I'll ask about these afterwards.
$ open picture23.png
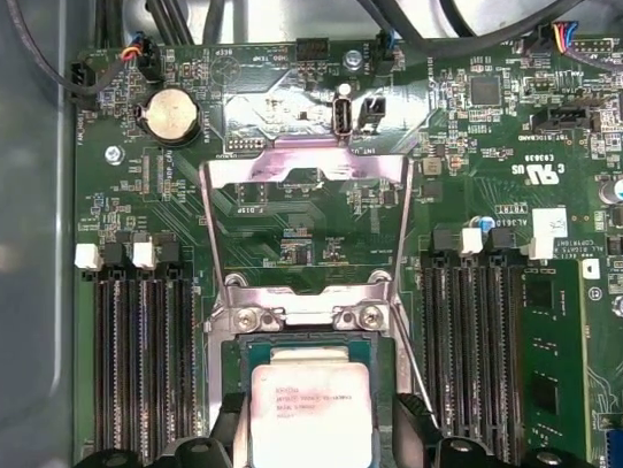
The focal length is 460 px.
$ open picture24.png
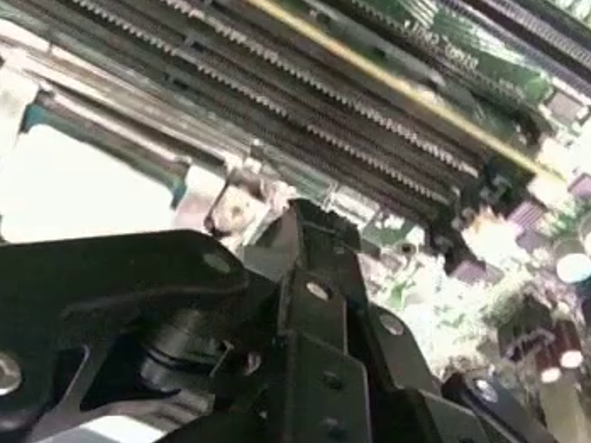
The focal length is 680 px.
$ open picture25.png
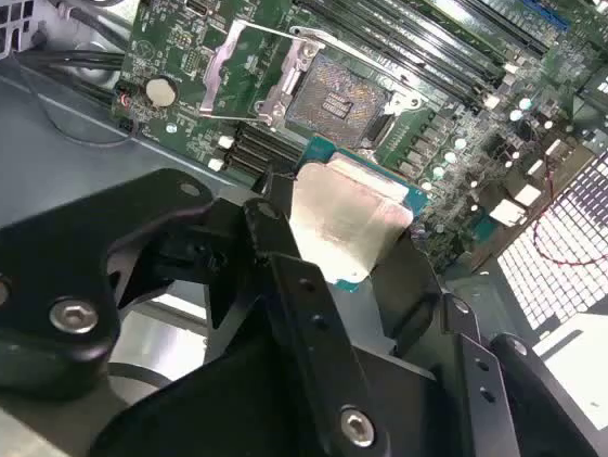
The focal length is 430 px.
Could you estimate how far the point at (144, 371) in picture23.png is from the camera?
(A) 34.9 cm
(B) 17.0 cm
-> (B) 17.0 cm
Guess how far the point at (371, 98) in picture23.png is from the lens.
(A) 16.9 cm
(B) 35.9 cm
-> (A) 16.9 cm
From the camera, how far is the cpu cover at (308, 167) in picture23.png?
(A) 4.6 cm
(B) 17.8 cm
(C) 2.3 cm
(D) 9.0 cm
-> (B) 17.8 cm
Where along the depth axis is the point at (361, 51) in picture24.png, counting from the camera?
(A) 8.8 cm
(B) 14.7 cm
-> (B) 14.7 cm
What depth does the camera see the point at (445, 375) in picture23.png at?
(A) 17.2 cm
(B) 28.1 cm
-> (A) 17.2 cm
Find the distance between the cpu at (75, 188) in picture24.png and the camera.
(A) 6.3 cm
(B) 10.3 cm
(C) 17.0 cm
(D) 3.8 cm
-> (C) 17.0 cm
